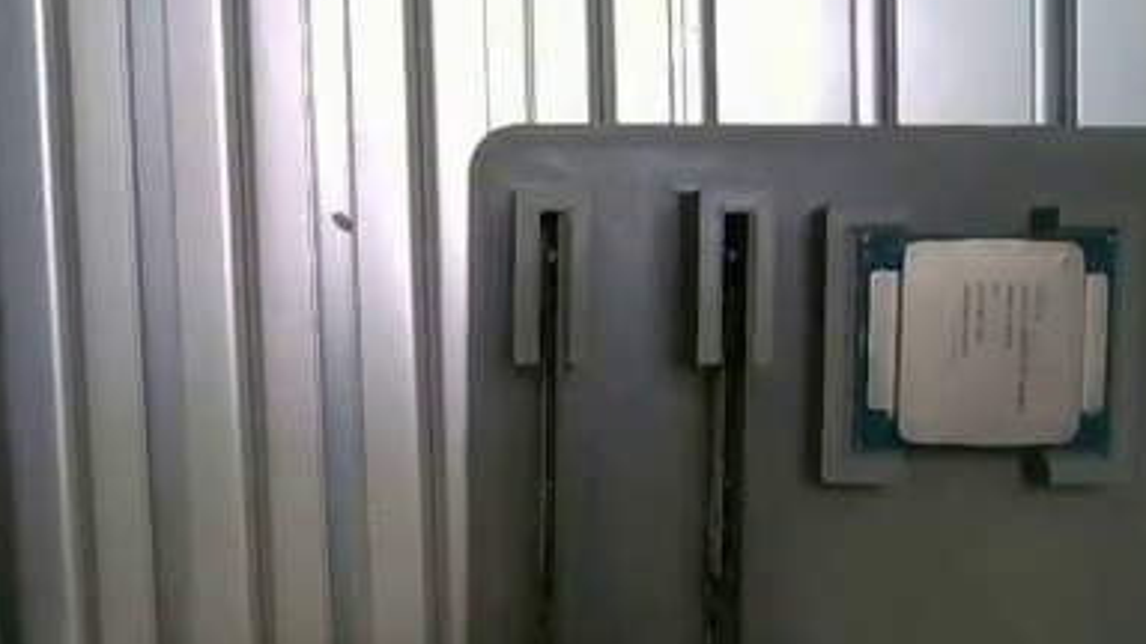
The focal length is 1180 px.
how wide would u say the silver processor chip is
[cm] Format: JSON -> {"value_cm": 4}
How far from the camera would you say the silver processor chip is, in cm? Format: JSON -> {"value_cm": 24}
